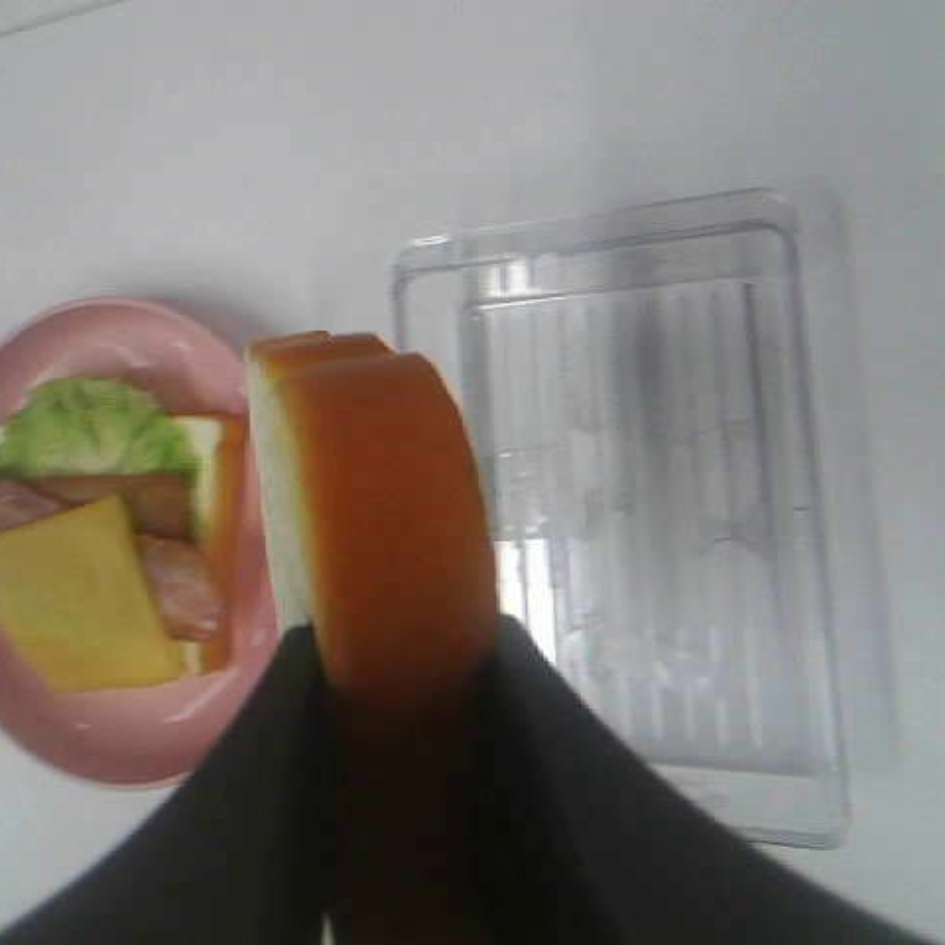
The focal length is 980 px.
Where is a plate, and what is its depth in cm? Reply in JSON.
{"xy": [111, 737], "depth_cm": 43.6}
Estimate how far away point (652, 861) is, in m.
0.07
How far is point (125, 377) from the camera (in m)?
0.45
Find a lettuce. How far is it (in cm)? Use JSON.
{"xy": [79, 424], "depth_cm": 42.8}
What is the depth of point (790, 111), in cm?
34.3
